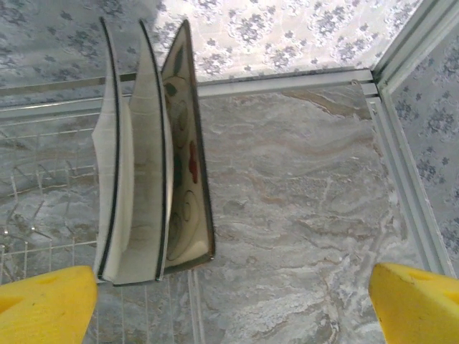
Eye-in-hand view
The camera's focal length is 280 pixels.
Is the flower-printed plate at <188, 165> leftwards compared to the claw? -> yes
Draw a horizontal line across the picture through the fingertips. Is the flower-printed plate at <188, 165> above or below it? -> above
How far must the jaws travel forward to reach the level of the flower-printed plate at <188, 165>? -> 0.160 metres
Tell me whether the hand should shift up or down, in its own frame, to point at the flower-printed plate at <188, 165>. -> down
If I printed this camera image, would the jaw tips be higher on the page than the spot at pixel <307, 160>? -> no
